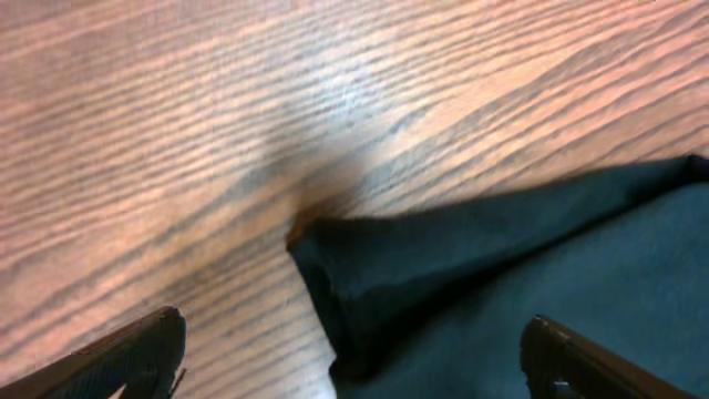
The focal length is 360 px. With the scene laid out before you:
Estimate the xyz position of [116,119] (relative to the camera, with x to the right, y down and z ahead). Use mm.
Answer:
(-99, -34, 148)

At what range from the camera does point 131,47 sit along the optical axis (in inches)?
5.74

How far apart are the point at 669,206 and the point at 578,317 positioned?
68 millimetres

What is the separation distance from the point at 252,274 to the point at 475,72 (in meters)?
0.135

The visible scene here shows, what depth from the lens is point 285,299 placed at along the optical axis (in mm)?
162

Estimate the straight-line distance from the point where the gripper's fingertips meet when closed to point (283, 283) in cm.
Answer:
7.4

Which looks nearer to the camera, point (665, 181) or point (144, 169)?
point (144, 169)

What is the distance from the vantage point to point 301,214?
0.159 metres

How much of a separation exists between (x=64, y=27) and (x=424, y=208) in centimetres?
16.7

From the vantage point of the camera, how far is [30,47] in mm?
142

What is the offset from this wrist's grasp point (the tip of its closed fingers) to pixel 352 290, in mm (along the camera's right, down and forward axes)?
(0, 7, 66)

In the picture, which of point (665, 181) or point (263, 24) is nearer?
point (263, 24)

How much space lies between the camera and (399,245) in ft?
0.530

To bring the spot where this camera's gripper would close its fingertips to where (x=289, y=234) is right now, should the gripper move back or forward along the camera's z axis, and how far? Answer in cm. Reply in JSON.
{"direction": "forward", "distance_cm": 6.5}

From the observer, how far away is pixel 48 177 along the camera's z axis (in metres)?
0.148

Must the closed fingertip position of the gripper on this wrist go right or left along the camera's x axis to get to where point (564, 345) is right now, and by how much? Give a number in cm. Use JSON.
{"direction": "right", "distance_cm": 4.6}

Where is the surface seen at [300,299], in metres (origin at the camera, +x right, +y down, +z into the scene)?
(-0.025, 0.045, 0.163)

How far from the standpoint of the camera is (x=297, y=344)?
16.5 cm

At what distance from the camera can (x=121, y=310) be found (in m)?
0.156

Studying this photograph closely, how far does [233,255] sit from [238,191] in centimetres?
2.9

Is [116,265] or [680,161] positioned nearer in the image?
[116,265]

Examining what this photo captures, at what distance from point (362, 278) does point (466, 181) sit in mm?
65

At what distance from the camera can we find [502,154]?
0.166 m

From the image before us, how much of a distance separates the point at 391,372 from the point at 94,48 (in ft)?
0.611

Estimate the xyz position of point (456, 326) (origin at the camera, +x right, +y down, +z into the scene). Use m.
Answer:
(0.046, 0.058, 0.165)
